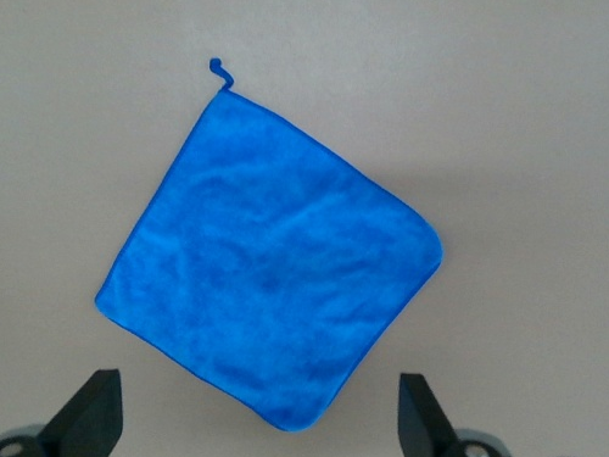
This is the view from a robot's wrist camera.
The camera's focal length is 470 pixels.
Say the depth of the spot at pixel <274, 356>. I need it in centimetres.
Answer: 52.4 centimetres
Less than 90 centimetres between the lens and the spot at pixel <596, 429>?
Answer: yes
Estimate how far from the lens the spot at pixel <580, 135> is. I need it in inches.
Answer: 18.6 inches
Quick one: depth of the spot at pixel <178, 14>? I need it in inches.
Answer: 17.7 inches
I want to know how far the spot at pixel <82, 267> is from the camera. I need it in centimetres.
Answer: 51.0 centimetres
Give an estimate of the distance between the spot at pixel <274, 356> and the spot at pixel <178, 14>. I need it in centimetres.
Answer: 37.0 centimetres
